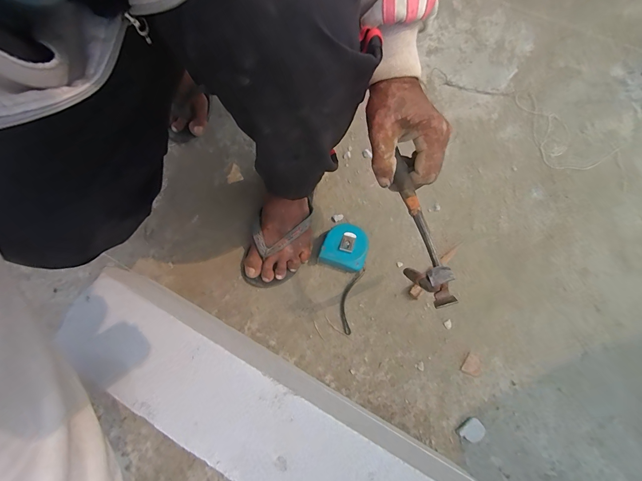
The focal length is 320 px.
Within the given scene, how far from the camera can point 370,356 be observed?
1.740 ft

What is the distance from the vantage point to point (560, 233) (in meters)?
0.59

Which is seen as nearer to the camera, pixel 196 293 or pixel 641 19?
pixel 196 293

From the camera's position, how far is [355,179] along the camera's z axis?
0.63 metres

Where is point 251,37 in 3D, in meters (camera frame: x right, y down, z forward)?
(-0.034, -0.101, 0.161)

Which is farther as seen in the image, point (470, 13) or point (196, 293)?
point (470, 13)

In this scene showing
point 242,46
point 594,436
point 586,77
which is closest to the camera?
point 242,46

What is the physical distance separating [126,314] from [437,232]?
1.641 ft

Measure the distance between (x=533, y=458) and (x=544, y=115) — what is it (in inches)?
24.78

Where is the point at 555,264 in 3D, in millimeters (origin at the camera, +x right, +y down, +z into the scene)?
(415, 43, 572)

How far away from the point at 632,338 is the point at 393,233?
421 millimetres

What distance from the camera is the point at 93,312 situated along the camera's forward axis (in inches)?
14.43

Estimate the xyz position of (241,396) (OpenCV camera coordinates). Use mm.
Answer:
(-82, 161, 334)

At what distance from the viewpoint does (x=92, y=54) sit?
19.0 centimetres

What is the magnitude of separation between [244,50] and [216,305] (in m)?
0.47

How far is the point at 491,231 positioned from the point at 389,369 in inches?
12.24

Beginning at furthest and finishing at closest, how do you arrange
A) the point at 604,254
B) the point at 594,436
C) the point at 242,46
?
the point at 604,254, the point at 594,436, the point at 242,46

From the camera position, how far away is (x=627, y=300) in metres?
0.55

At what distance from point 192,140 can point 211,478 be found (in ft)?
1.97

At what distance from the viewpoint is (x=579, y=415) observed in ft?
1.63

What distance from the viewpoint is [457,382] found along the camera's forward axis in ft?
1.69

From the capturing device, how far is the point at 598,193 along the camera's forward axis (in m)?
0.61

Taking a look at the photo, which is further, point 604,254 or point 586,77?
point 586,77
